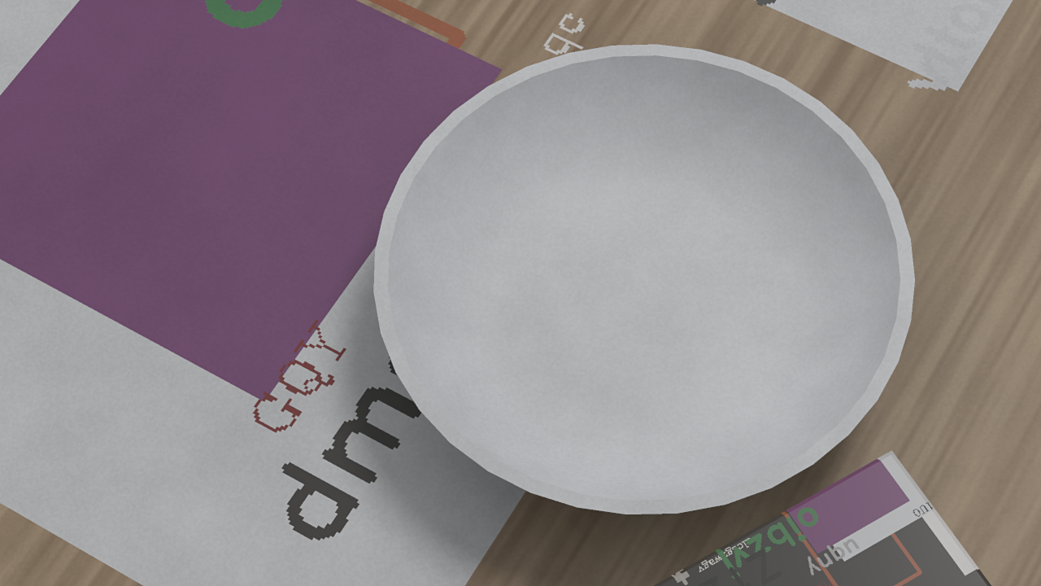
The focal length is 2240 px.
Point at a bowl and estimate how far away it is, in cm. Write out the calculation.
Position in the image: (643, 279)
Edge pixels: (374, 286), (913, 272)
Apparent size = √((913 - 374)² + (286 - 272)²) = 539 px
Real size ≈ 11.2 cm
Depth = focal length × real size / apparent size = 2240 × 11.2 / 539 = 46.5 cm
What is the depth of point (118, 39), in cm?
52.8
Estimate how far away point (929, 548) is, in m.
0.324
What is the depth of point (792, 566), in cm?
32.4
